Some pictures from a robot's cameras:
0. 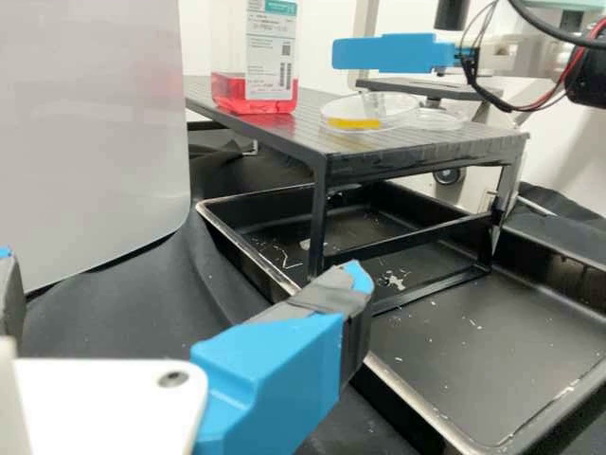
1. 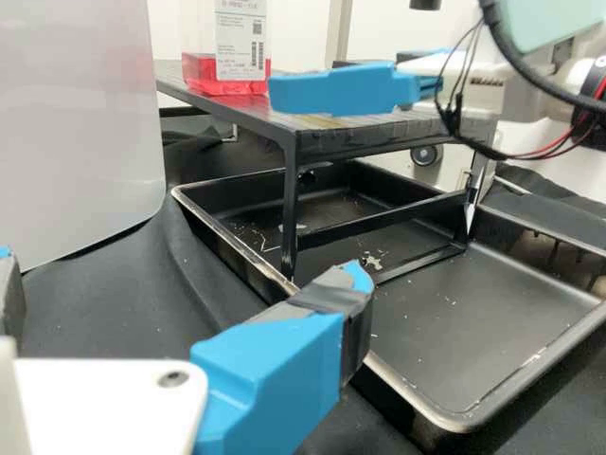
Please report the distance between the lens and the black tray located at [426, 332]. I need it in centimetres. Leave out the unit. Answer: 34.7
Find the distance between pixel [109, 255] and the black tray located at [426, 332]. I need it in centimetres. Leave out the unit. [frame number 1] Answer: 30.7
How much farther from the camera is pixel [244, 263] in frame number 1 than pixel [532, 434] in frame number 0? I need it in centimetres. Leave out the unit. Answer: 15.3
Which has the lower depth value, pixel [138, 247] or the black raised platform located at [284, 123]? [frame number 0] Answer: black raised platform located at [284, 123]
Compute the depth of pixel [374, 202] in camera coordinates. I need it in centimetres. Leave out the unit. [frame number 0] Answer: 63.7
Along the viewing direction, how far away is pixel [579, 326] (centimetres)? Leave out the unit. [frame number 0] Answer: 39.2
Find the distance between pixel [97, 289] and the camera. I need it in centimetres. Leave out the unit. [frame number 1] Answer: 37.2
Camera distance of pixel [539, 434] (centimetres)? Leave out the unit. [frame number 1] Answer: 26.3
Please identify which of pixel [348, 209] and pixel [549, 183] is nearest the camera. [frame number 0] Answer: pixel [348, 209]
